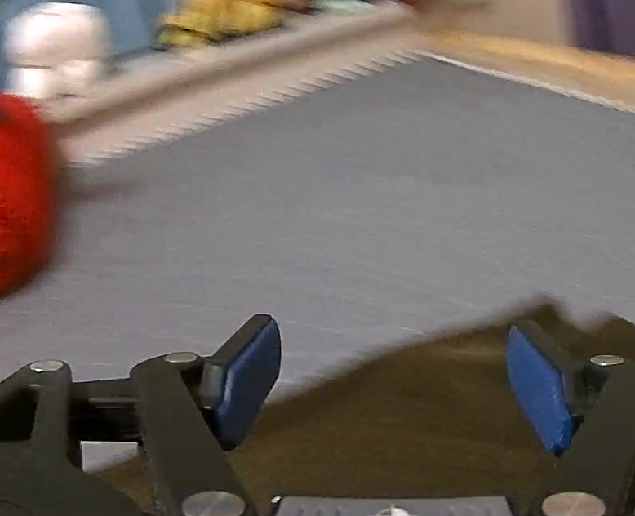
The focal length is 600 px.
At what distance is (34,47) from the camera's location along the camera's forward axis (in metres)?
1.181

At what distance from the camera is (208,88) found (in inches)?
50.61

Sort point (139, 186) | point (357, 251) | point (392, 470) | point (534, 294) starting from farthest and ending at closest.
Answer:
point (139, 186)
point (357, 251)
point (534, 294)
point (392, 470)

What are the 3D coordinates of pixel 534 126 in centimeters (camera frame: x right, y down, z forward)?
(30.0, -18.1, 80.7)

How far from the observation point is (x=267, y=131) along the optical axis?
1103mm

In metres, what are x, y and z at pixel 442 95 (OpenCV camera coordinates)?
(0.215, -0.280, 1.028)

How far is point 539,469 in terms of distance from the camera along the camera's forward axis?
0.313 metres

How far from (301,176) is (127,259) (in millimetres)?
269

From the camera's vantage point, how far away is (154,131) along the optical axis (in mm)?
1275

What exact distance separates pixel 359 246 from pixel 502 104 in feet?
1.440

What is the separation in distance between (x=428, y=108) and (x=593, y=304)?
2.025ft

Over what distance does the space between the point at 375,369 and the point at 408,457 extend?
0.307ft

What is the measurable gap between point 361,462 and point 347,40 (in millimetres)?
1143

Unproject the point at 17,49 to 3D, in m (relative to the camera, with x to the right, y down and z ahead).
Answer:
(-0.674, -0.433, 1.186)

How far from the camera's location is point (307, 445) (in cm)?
37.4

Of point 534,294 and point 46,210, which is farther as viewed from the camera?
point 46,210

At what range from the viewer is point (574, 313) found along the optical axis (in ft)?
1.437

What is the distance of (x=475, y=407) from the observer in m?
0.369

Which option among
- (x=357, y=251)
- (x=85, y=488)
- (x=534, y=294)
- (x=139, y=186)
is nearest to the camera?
(x=85, y=488)

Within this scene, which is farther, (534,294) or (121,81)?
(121,81)

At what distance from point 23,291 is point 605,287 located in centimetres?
70.7

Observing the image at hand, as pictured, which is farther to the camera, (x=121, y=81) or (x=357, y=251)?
(x=121, y=81)

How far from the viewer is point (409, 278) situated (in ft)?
1.820
